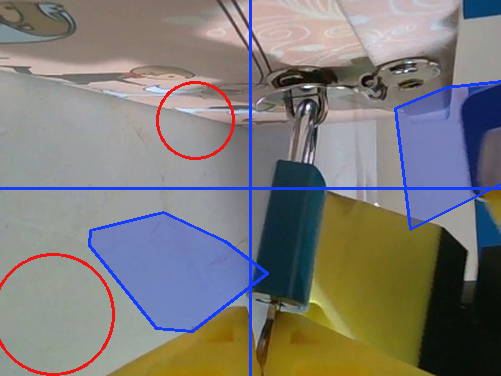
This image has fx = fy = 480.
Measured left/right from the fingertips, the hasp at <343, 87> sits 2 centimeters right.
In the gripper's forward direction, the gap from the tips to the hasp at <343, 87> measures 5 centimeters.
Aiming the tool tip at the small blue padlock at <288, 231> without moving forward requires 0 centimeters right and 2 centimeters up.
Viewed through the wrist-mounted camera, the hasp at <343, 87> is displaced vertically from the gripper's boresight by 4 centimeters up.
